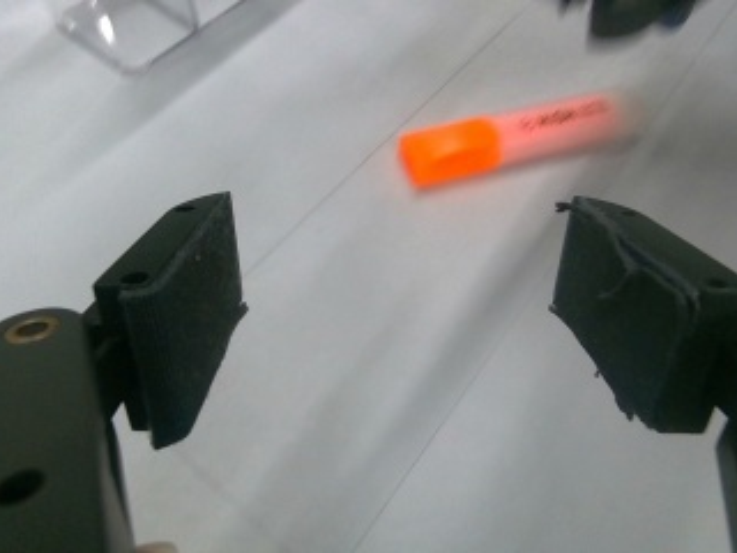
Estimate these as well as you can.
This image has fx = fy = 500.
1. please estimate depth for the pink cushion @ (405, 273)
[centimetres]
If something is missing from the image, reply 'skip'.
skip
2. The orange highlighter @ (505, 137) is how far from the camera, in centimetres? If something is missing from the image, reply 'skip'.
Around 21.7 cm
